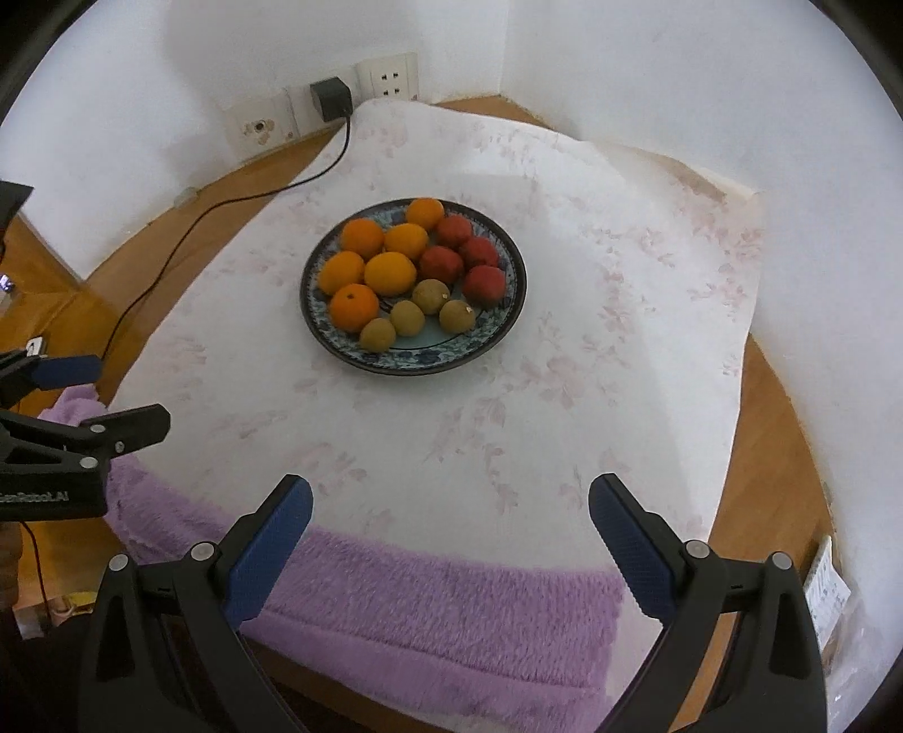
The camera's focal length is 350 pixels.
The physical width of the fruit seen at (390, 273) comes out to 0.038 m.
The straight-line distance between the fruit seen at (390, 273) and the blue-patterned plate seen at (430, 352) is 0.065 m.
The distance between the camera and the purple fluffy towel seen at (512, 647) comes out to 0.168 m.
